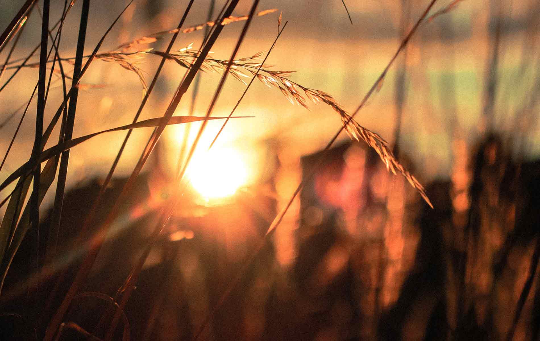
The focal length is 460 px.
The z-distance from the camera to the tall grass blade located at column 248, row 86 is 28.2 centimeters.
